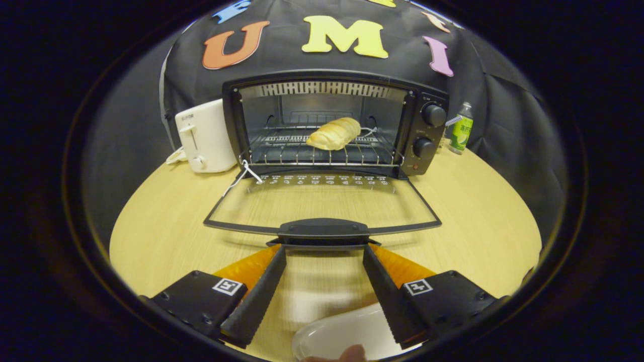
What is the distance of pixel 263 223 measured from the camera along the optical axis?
190mm

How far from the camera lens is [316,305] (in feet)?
0.361

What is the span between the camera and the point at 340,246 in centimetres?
13.4

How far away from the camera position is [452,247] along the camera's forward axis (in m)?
0.149

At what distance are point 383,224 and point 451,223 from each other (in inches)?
4.28

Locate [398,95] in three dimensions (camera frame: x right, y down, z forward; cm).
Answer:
(10.7, -15.6, 18.9)

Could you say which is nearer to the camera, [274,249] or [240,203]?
[274,249]

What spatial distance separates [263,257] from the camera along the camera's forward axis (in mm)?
113

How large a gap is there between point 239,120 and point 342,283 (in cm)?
26.0

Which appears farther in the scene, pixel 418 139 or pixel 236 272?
pixel 418 139

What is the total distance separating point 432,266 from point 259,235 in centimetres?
20.4

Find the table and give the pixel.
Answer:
(483,221)

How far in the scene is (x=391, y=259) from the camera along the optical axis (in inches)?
4.26

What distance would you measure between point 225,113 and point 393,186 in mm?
282

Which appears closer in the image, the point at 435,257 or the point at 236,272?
the point at 236,272

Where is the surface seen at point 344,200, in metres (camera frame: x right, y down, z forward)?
(0.025, 0.020, 0.224)

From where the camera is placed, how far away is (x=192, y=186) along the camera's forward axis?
0.244 m

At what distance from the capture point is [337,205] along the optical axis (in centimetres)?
21.6
